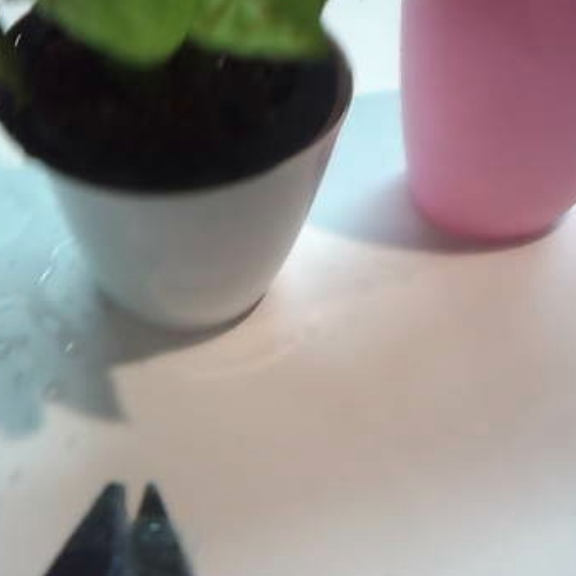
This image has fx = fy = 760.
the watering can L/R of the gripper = right
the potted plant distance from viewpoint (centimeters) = 28
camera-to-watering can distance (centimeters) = 27
